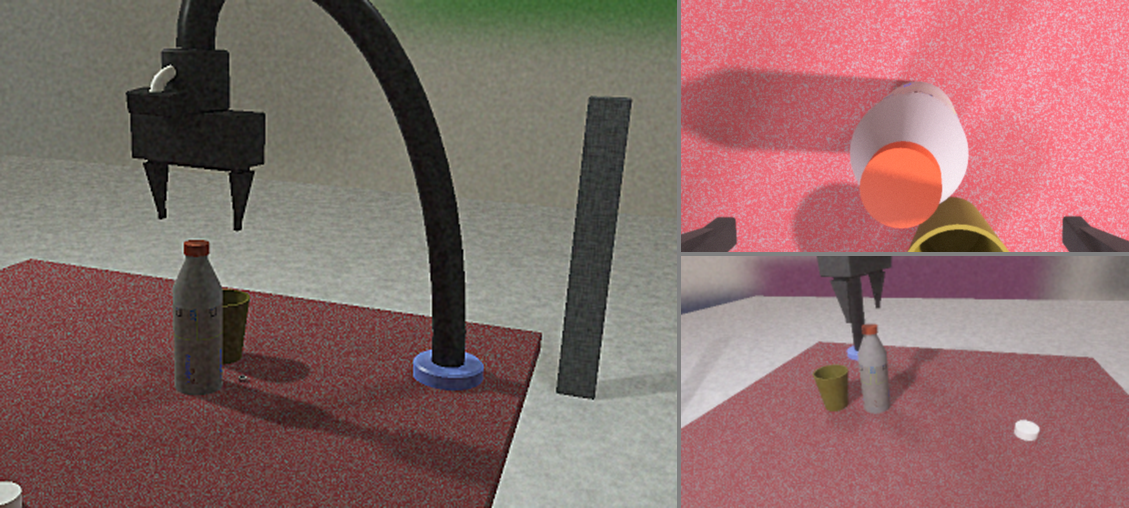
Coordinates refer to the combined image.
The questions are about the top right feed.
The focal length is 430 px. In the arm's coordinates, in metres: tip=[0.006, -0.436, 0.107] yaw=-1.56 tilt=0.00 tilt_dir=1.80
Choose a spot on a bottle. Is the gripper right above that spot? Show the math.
Bottle: at (907, 167)
Spot straight below the gripper: (904, 207)
Offset right in the image ≈ 0.001 m
Offset up in the image ≈ 0.015 m
Image right, in the arm's axes = (cos(yaw), sin(yaw)) = (cos(-1.56), sin(-1.56)) = (0.011, -1.000)
Image up, in the arm's axes = (-sin(yaw), cos(yaw)) = (1.000, 0.011)
Move = offset right * image right + offset up * image up = 0.001 * (0.011, -1.000) + 0.015 * (1.000, 0.011) = (0.015, -0.001) m
Target = tip + move = (0.006, -0.436) + (0.015, -0.001) = (0.021, -0.437) m
Length of the move = sqrt(0.015^2 + (-0.001)^2) = 0.015 m
Lined up (within 0.02 m)? 0.015 < 0.02, so yes
